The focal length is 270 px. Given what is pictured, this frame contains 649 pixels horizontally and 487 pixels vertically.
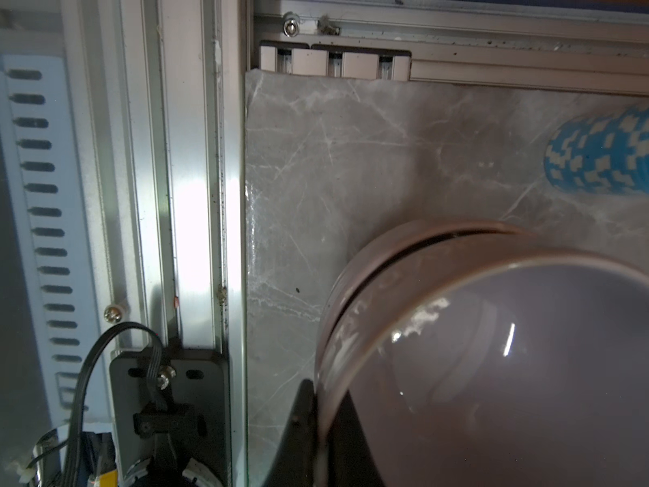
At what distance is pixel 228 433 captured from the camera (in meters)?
0.180

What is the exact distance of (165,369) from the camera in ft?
0.539

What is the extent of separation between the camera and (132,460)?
0.583 feet

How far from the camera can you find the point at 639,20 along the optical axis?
171 millimetres

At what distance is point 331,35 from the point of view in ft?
0.587

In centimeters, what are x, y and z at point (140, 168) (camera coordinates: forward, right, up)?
(14.9, -10.0, 3.9)

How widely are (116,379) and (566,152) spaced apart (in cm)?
27.8

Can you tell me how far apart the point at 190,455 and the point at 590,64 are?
0.355 meters

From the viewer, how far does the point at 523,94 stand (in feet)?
0.477

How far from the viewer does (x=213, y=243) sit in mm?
159

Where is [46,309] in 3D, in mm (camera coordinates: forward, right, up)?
(164, -167, -37)

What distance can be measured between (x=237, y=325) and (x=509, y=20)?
25.4cm

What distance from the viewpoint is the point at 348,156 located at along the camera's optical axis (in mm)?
150

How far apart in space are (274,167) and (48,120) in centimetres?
11.9

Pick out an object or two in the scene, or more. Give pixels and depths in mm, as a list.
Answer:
- blue-and-white checkered cup (635, 147): 107 mm

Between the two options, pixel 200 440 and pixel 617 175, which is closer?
pixel 617 175

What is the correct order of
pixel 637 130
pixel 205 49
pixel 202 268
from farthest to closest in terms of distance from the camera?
1. pixel 202 268
2. pixel 205 49
3. pixel 637 130
